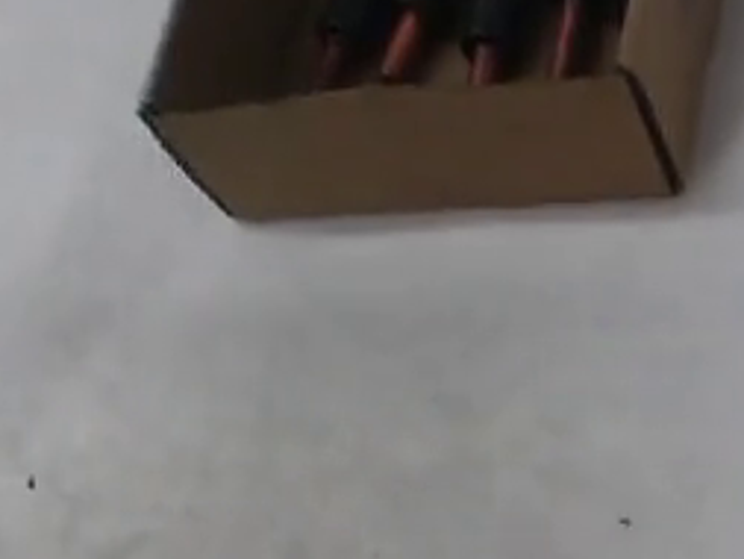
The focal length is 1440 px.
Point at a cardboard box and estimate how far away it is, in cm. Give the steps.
Location: (280, 148)
Edge pixels: (166, 36), (713, 36)
Apparent span = 713 - 166 = 547 px
Real span ≈ 15.4 cm
Distance from the camera = focal length × real span / apparent span = 1440 × 15.4 / 547 = 40.5 cm
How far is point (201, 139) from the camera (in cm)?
39.4
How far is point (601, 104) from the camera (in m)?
0.364
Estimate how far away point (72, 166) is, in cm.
46.9
